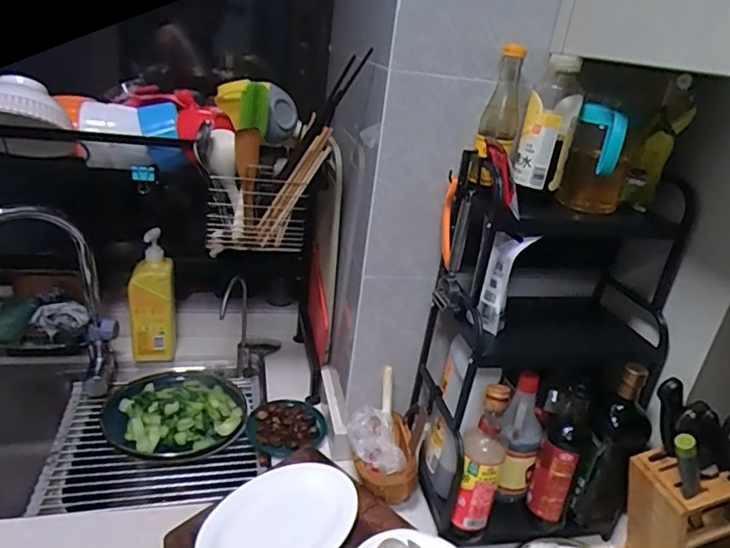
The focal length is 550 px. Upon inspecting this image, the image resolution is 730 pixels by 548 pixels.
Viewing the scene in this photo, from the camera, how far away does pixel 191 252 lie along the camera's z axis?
123.1cm

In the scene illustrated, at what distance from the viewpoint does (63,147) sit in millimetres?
878

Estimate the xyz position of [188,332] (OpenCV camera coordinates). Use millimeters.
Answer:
(-429, 141, 1328)

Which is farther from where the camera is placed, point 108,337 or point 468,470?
point 108,337

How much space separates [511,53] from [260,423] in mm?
765

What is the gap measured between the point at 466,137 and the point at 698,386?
0.476 metres

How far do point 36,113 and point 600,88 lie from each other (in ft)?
2.752

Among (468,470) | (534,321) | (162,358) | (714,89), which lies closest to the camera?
(714,89)

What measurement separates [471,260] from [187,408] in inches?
23.34

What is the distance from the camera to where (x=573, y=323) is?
2.854 ft

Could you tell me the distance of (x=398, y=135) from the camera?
2.560 ft

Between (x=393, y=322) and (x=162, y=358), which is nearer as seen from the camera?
(x=393, y=322)

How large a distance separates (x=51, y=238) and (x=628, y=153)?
0.989 meters

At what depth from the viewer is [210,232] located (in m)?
0.919

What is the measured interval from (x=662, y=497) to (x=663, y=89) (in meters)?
0.565

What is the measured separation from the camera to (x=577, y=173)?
0.768m

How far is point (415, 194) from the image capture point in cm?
83.8

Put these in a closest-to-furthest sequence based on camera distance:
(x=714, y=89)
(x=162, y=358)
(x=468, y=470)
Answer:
(x=714, y=89) < (x=468, y=470) < (x=162, y=358)

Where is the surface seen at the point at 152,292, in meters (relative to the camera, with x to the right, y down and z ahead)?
(-0.441, 0.039, 1.132)

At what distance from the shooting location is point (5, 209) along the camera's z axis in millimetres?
890

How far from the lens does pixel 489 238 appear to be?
2.369ft

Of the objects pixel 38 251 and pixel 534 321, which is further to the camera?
pixel 38 251

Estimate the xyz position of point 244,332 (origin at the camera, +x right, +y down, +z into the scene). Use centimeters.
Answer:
(-28.2, 13.6, 128.1)
